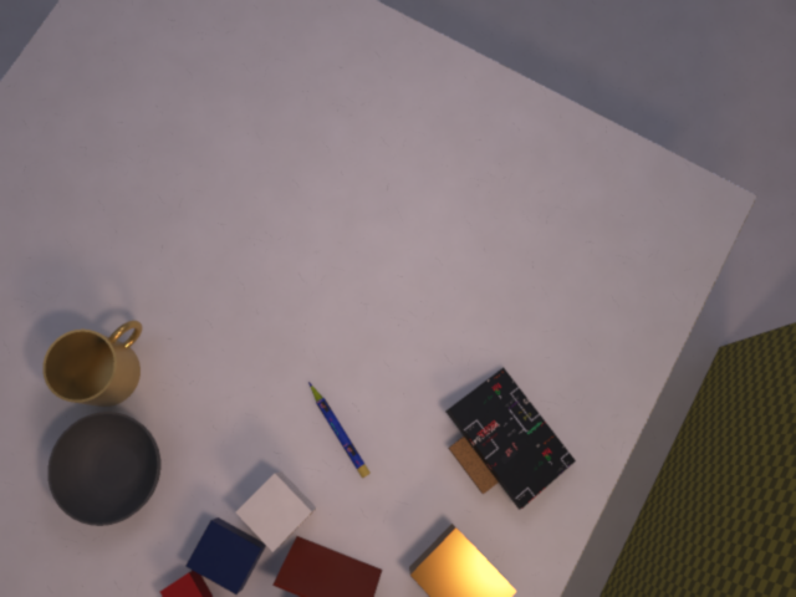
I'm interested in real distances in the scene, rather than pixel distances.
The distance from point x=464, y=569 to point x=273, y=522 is 23cm.
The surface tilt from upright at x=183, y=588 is 90 deg.
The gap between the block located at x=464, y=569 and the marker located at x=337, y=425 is 12cm.
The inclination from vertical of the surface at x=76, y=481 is 40 deg.
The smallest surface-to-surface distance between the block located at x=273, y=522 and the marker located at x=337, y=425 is 7cm.
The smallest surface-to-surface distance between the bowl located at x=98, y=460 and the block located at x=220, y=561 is 8cm.
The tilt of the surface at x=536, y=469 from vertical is 71 deg.
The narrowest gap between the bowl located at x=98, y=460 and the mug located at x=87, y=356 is 1cm.
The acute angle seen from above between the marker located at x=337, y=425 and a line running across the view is 57 deg.
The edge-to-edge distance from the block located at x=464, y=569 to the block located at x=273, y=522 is 14cm.
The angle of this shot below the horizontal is 79 deg.
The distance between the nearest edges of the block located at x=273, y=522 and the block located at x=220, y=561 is 1cm.
